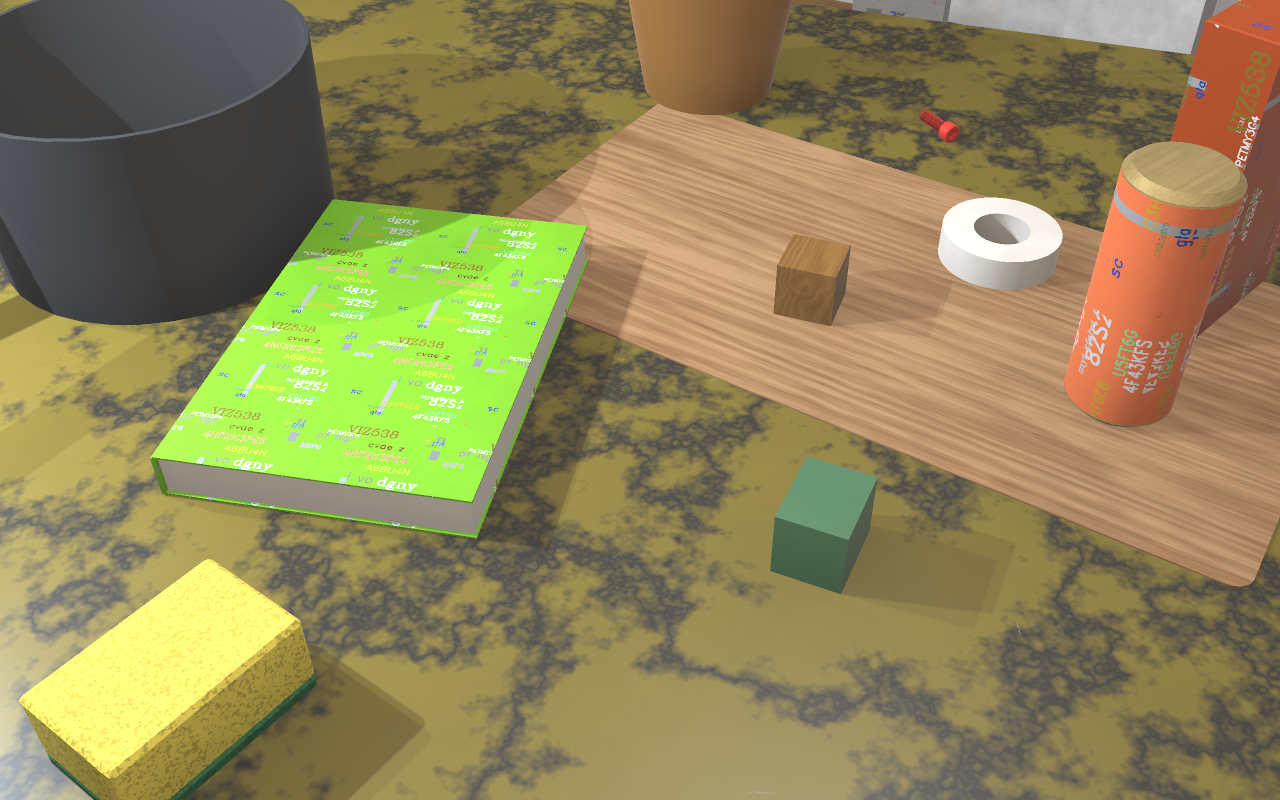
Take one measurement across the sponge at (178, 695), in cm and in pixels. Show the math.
Physical span ≈ 6.7 cm
Endpoints: (123, 621), (227, 762)
Apparent span = √((227 − 123)² + (762 − 621)²) = 175 px
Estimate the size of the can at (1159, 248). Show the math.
Physical span ≈ 13.9 cm
Endpoints: (1102, 422), (1195, 144)
Apparent span = √((1195 − 1102)² + (422 − 144)²) = 293 px
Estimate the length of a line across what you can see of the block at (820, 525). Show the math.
Physical span ≈ 5.3 cm
Endpoints: (802, 581), (841, 466)
Apparent span = √((841 − 802)² + (581 − 466)²) = 121 px
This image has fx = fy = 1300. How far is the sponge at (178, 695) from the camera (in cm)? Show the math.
Depth = focal length × physical span ÷ apparent span = 1300 × 6.7 ÷ 175 = 49.8 cm
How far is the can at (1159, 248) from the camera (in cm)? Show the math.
Depth = focal length × physical span ÷ apparent span = 1300 × 13.9 ÷ 293 = 61.7 cm
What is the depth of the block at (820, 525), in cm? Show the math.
Depth = focal length × physical span ÷ apparent span = 1300 × 5.3 ÷ 121 = 56.9 cm
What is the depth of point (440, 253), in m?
0.721
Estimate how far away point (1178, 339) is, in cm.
60.5
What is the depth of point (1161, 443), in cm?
63.5
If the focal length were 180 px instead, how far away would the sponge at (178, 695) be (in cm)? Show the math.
Depth = focal length × physical span ÷ apparent span = 180 × 6.7 ÷ 175 = 6.9 cm
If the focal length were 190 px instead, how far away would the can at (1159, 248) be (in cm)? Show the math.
Depth = focal length × physical span ÷ apparent span = 190 × 13.9 ÷ 293 = 9.0 cm
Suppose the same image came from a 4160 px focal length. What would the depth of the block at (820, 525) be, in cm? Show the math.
Depth = focal length × physical span ÷ apparent span = 4160 × 5.3 ÷ 121 = 182.2 cm
